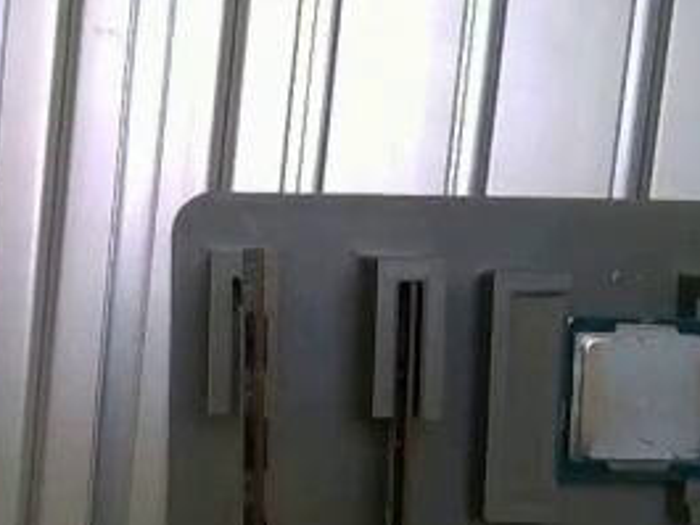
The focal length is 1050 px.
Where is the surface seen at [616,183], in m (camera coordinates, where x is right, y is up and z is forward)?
(0.061, 0.018, 0.261)

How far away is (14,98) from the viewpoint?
24.2 centimetres

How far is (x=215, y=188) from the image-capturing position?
248mm

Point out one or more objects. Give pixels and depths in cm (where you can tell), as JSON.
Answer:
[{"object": "ram", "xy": [254, 494]}, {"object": "processor chip", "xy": [643, 399], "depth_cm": 24.5}]

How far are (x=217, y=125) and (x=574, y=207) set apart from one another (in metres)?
0.085

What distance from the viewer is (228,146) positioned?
24.9 cm

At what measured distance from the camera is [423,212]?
0.249 m

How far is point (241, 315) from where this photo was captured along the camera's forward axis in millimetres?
230

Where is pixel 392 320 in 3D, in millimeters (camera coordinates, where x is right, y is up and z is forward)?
(9, -13, 231)

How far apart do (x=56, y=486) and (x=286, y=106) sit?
0.350 feet

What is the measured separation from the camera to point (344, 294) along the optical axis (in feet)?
0.807

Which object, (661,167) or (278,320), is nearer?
(278,320)

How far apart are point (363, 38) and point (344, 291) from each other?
0.196ft

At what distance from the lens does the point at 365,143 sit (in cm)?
25.3

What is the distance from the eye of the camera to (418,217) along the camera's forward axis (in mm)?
249

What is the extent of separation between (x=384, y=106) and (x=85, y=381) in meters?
0.096
